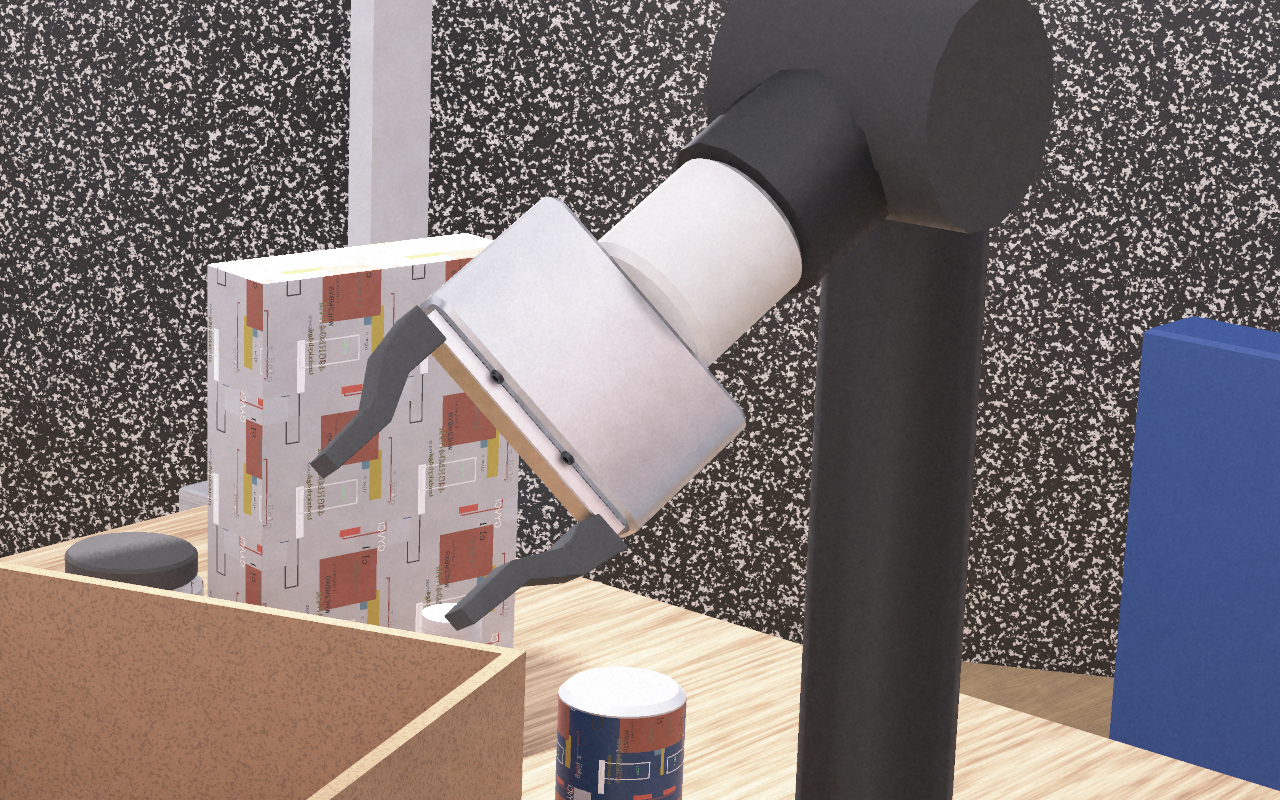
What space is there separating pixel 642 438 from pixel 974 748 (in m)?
0.87

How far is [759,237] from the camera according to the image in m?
0.92

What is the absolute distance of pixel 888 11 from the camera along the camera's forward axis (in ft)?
3.07

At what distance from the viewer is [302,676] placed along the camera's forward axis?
1.41 m

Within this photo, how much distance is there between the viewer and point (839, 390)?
42.73 inches

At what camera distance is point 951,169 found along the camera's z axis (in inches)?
36.80

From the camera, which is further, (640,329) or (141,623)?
(141,623)

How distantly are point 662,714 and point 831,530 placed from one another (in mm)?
361

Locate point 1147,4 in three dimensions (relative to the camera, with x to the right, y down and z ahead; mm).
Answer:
(732, -571, 4100)

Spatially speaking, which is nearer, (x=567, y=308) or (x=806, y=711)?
(x=567, y=308)

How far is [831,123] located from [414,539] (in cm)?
71.1

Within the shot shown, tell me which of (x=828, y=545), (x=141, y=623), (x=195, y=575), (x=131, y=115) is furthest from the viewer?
(x=131, y=115)

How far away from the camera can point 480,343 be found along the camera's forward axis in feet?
2.93

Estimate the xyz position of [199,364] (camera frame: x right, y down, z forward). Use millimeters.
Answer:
(-704, -57, 4542)

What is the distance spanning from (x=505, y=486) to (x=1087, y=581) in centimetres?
280.7

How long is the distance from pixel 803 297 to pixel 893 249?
10.676 ft

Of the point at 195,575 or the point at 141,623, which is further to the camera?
the point at 195,575

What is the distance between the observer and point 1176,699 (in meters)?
2.37

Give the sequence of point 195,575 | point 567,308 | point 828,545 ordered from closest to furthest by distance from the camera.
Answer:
point 567,308
point 828,545
point 195,575

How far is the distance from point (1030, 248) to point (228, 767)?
2.92m

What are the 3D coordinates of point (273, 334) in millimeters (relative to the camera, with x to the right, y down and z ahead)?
(-194, -35, 1503)

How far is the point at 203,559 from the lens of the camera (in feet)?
6.66

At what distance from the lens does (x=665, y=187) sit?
93.1 centimetres
